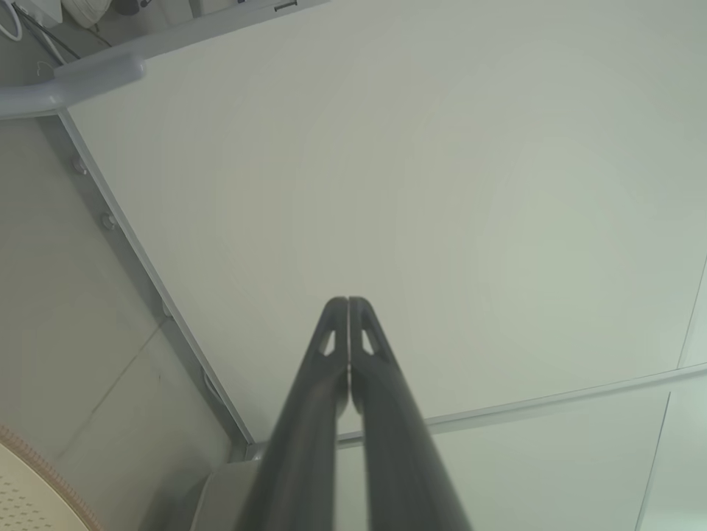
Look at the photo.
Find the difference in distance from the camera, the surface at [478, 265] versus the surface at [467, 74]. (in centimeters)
16.3 centimeters, approximately.
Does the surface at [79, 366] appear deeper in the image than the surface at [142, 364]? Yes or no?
No
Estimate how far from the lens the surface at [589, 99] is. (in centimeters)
I'd estimate 62.6 centimeters.
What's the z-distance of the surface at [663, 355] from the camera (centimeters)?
It's roughly 88.1 centimeters from the lens.
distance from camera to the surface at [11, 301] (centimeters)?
The depth is 52.5 centimeters.
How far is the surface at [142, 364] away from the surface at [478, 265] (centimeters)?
My estimate is 76.4 centimeters.
